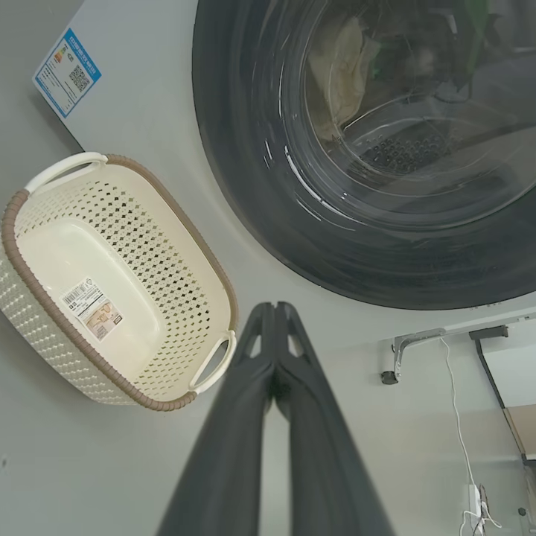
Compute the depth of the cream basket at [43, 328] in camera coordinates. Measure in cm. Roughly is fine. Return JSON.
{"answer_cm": 36}
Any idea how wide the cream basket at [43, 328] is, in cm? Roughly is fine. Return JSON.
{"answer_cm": 29}
